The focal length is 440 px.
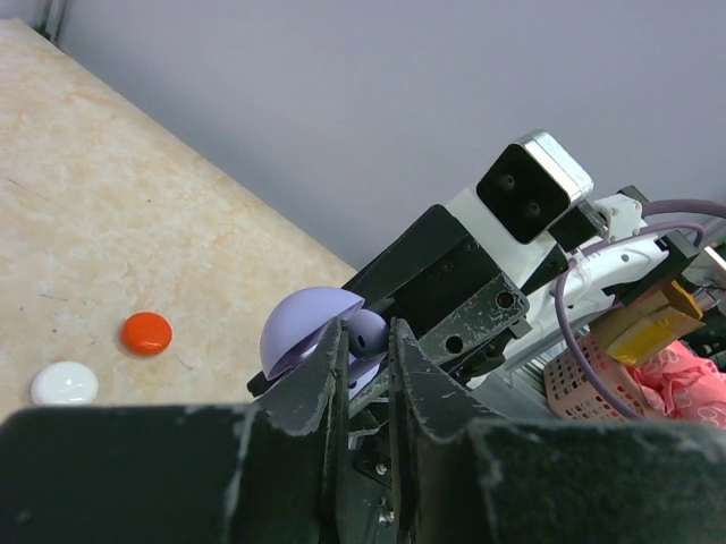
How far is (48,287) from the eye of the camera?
44.5cm

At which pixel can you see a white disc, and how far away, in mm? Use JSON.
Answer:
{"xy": [64, 383], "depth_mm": 381}

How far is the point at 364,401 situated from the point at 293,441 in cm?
13.3

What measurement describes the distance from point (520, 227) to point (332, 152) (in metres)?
0.57

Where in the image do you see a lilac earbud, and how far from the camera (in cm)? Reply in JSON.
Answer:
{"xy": [366, 329], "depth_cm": 13.9}

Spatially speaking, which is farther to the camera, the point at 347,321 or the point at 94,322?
the point at 94,322

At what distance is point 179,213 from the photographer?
62.5 centimetres

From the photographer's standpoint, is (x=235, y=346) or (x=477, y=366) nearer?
(x=477, y=366)

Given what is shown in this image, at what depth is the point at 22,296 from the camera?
0.42m

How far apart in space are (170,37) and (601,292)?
729mm

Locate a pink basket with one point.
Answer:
(579, 374)

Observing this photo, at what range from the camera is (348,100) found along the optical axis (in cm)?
70.0

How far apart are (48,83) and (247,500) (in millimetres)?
797

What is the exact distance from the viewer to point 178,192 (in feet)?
2.13

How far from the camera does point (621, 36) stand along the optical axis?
589 mm

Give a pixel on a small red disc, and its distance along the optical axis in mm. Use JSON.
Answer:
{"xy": [148, 332], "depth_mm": 461}

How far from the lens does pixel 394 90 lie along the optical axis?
67.8 cm

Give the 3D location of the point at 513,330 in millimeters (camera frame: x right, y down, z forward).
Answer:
(71, 28, 218)

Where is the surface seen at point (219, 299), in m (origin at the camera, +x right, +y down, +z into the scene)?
(-0.193, 0.035, 0.572)

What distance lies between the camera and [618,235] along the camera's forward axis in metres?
0.22

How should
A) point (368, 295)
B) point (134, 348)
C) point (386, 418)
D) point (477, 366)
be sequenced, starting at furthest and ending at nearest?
point (134, 348)
point (477, 366)
point (386, 418)
point (368, 295)
